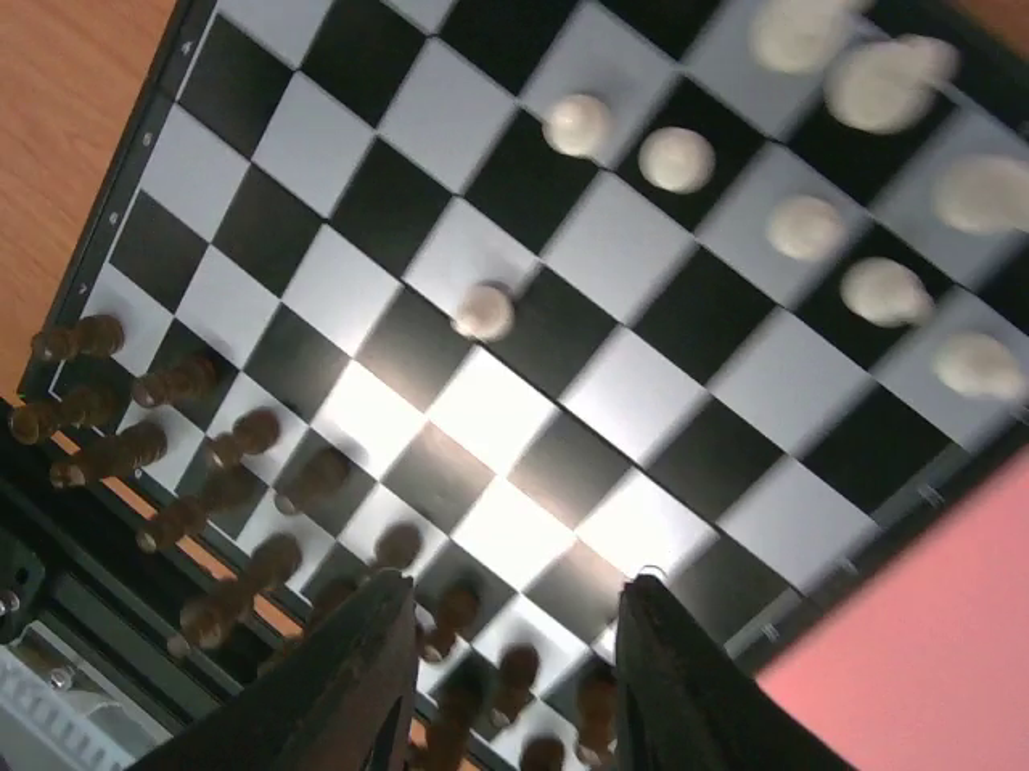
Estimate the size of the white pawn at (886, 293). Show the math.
True size ≈ 2.4 cm
Opposite edges: (846, 273), (928, 314)
Size in the image = √((928 − 846)² + (314 − 273)²) = 92 px
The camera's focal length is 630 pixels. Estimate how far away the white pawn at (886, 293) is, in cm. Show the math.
Distance = focal length × true size / size in the image = 630 × 2.4 / 92 = 16.4 cm
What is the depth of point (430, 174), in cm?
18.9
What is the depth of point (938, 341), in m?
0.169
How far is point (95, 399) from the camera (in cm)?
23.4
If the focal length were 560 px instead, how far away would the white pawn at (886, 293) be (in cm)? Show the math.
Distance = focal length × true size / size in the image = 560 × 2.4 / 92 = 14.6 cm
